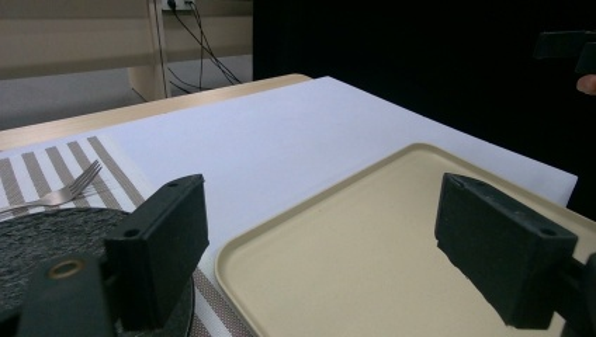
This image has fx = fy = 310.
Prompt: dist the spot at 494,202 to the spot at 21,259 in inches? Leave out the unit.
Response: 12.3

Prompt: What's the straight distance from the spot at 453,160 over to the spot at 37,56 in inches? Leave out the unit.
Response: 57.2

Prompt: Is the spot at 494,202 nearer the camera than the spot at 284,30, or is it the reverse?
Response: spot at 494,202

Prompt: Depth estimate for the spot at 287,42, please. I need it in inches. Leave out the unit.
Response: 46.5

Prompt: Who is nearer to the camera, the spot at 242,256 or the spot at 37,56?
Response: spot at 242,256

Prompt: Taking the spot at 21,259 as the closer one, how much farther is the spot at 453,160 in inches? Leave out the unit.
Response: 8.8

